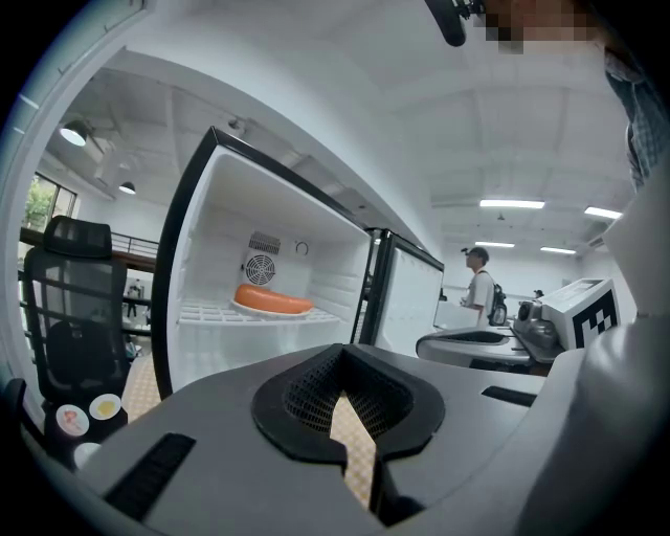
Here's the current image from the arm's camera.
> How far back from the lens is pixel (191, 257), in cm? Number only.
27.5
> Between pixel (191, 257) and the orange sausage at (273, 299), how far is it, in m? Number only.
0.216
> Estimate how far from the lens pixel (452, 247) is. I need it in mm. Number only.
4924
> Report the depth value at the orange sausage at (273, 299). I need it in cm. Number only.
30.6
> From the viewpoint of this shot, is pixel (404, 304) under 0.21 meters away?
no
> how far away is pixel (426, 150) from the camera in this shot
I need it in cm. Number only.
220.1
